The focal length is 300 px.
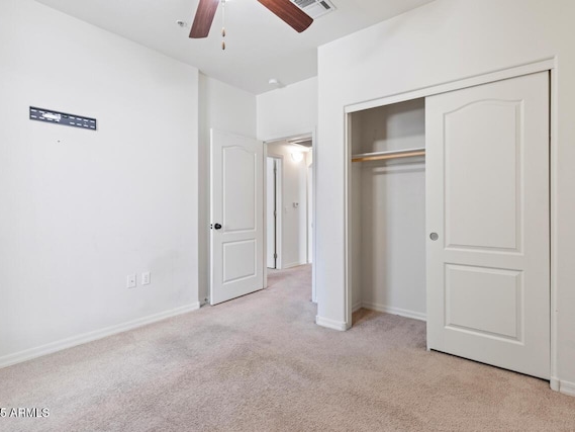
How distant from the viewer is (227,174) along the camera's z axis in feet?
12.8

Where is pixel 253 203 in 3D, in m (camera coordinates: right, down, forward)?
(-0.47, -0.17, 4.24)

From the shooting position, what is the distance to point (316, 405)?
70.5 inches

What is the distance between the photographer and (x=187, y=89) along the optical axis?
3.56 meters

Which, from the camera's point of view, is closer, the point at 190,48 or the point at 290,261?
the point at 190,48

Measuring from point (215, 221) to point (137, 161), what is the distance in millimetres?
1082

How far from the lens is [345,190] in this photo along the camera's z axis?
2862 millimetres

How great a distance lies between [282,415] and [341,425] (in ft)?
1.08

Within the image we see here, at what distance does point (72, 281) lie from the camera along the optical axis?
2.71 m

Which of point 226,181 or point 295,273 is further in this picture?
point 295,273

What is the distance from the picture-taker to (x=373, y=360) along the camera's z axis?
229cm

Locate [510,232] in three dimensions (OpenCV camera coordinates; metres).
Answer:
(1.56, 0.11, 2.05)

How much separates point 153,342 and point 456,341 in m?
2.53

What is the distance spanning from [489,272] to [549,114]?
3.66 ft

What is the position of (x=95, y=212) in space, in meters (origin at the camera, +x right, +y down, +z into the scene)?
(-1.73, -0.03, 2.84)

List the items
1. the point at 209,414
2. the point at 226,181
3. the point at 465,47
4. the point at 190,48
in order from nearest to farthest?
the point at 209,414 → the point at 465,47 → the point at 190,48 → the point at 226,181

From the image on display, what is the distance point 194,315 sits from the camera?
3.43 metres

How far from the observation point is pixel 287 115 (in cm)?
412

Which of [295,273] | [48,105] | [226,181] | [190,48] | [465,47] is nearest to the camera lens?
[465,47]

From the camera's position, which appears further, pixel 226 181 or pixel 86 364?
pixel 226 181

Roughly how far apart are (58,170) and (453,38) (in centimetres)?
332

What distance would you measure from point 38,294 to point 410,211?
11.3 feet

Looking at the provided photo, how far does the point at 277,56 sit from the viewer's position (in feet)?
10.7
